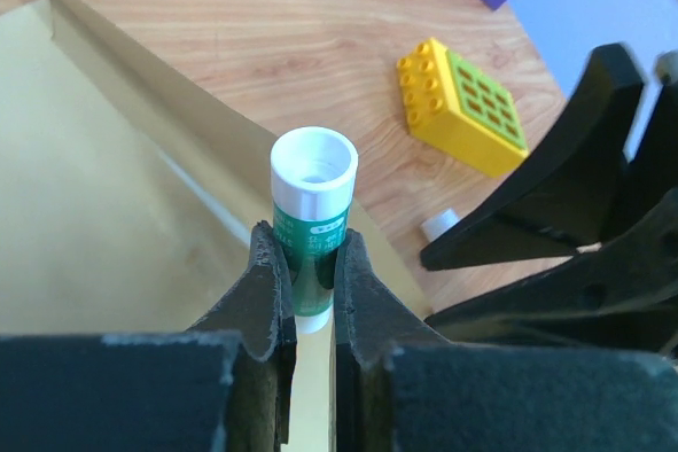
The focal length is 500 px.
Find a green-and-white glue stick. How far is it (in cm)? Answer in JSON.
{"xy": [314, 155], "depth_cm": 11.5}
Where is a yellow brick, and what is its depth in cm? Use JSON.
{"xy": [490, 149], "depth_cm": 33.9}
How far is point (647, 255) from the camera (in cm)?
13.3
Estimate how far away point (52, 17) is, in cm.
18.3
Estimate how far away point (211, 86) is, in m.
0.223
